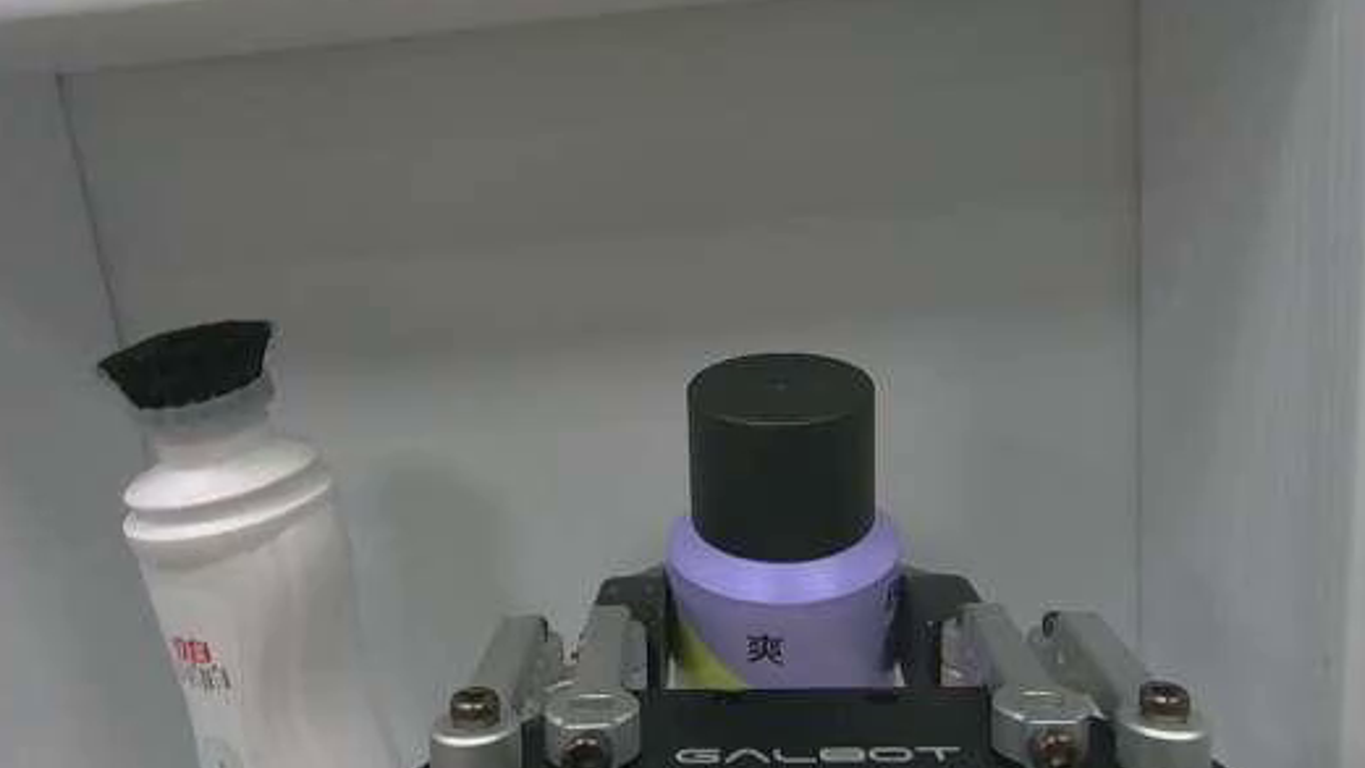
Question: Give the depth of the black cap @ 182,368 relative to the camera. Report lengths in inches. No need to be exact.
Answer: 8 in

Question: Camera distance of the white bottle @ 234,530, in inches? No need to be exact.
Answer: 8 in

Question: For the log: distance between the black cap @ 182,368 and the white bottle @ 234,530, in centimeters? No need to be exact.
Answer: 3 cm

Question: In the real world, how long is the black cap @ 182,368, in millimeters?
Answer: 27 mm

